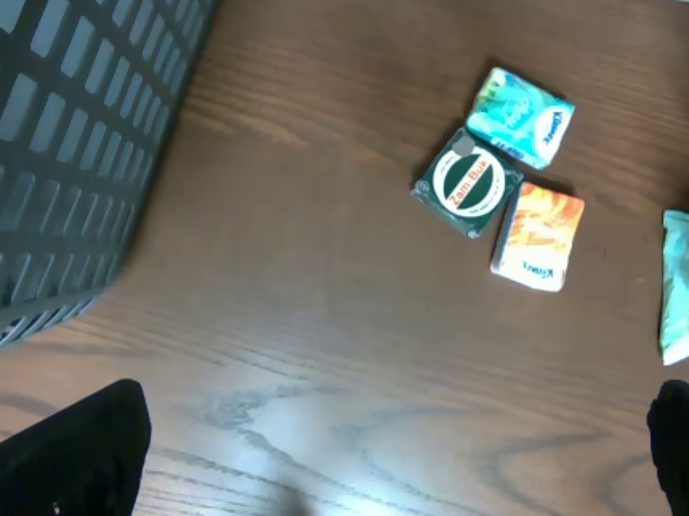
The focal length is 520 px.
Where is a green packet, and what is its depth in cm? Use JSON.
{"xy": [467, 185], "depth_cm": 40.0}
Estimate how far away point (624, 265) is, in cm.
43.3
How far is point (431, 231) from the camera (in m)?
0.422
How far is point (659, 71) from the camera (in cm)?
45.0
